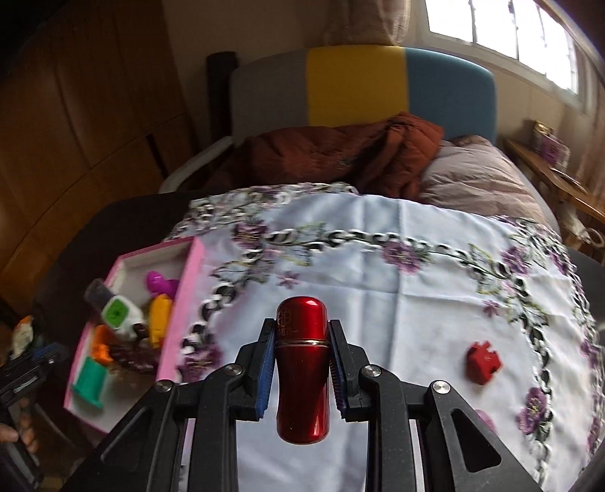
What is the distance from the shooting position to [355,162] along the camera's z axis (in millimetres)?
563

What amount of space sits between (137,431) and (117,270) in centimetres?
39.5

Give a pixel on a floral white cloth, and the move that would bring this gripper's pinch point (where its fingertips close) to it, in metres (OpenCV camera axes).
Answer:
[378,265], offset (0.097, -0.036, 0.153)

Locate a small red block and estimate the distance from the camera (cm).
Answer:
(483,361), 16.5 cm

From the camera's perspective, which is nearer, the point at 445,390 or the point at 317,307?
the point at 445,390

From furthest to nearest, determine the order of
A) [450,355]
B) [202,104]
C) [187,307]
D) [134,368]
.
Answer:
[202,104], [187,307], [450,355], [134,368]

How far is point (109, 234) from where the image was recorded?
479 millimetres

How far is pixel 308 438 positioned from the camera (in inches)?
3.18

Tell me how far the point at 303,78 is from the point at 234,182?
49.2cm

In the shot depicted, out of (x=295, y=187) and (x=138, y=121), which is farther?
(x=138, y=121)

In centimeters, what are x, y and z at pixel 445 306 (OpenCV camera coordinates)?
(16.8, 4.9, 23.0)

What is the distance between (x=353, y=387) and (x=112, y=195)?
123.2 cm

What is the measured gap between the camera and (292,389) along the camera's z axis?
0.091 meters

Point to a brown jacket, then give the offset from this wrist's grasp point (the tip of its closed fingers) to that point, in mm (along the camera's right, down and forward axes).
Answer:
[340, 155], offset (104, -326, 433)

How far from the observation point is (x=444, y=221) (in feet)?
1.072

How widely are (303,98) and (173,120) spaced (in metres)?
0.853

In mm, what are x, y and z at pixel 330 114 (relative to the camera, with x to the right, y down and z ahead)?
(110, -558, 726)

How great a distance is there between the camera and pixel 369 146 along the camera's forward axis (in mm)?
558

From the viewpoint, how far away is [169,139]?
3.410 ft

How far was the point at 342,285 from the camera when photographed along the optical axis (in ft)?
0.879

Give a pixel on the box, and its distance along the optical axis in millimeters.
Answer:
(182,307), 250 millimeters

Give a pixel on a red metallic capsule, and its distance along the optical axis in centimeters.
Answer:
(301, 371), 9.3 centimeters
